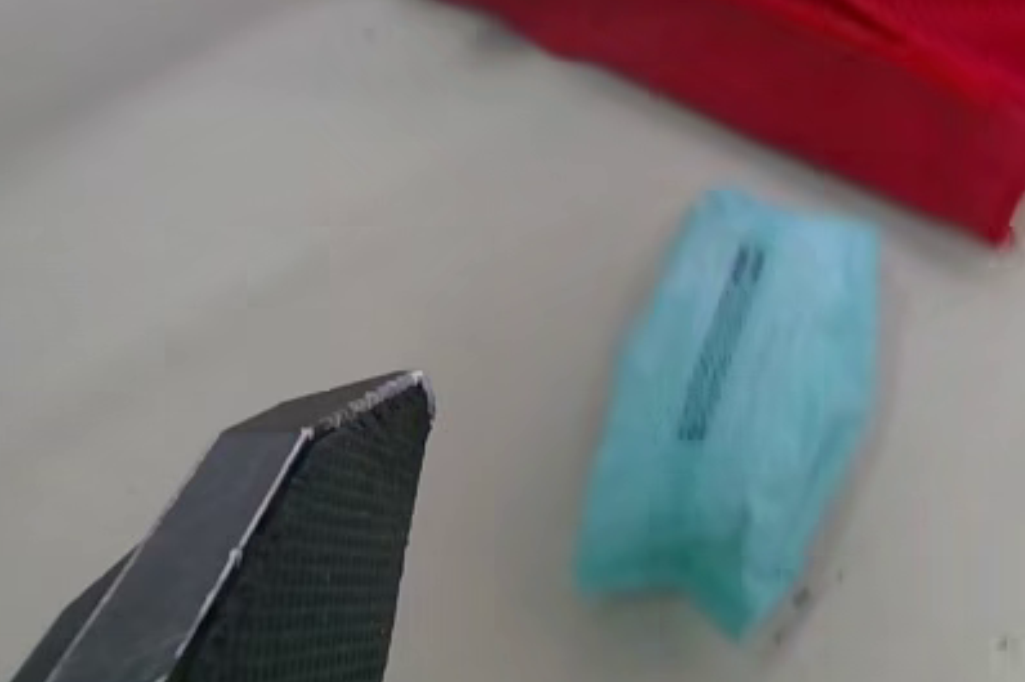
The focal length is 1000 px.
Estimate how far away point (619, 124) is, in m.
0.273
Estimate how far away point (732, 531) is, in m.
0.177
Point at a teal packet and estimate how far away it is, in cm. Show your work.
Pixel: (735, 402)
Edges: (615, 373), (859, 447)
Apparent size = sqrt((859 - 615)**2 + (447 - 373)**2) = 255 px
Actual size ~ 5.1 cm
Distance from the camera = focal length * actual size / apparent size = 1000 * 5.1 / 255 = 20.0 cm
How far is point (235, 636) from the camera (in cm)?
6.2
